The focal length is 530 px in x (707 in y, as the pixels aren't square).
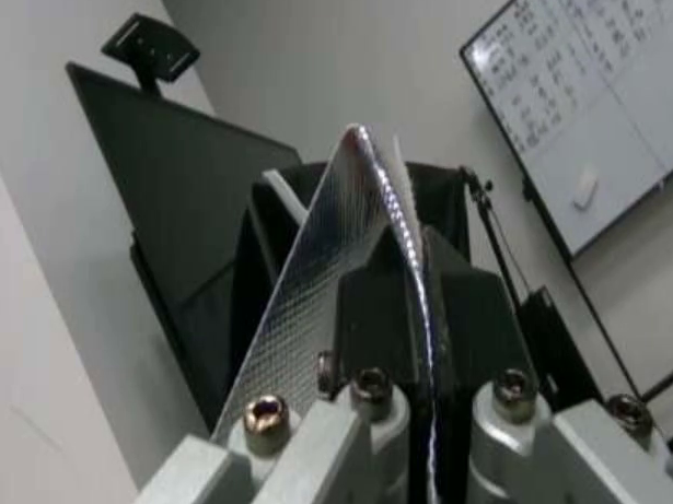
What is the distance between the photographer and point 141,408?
0.956 meters

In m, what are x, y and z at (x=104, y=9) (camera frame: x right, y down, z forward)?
(-0.682, -0.537, 1.588)

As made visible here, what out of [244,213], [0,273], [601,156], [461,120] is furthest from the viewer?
[461,120]

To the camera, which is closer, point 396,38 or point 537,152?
point 537,152

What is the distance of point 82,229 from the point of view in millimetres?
1054

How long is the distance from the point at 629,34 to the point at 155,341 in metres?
2.133

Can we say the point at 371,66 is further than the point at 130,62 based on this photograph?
Yes

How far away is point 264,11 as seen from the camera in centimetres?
306.5

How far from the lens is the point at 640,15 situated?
2.178 meters

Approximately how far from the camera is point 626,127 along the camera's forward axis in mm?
2216

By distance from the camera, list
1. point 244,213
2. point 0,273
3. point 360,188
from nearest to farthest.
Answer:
point 360,188, point 0,273, point 244,213

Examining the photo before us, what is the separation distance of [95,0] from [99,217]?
2.345 ft

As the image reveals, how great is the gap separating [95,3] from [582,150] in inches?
75.81

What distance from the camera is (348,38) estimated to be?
292.2 cm

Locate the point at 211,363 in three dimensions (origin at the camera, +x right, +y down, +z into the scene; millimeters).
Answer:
(-194, 131, 847)

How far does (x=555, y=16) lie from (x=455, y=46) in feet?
1.903

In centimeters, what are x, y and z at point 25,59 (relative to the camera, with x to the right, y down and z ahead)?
(-66.4, -31.0, 116.4)

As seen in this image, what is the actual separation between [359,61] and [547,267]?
129.3 cm

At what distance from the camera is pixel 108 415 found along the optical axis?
2.920ft

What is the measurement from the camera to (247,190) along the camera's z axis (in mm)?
1231

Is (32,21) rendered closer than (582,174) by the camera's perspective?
Yes

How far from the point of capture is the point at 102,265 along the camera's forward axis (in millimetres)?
1050

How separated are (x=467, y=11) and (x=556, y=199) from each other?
3.012 ft
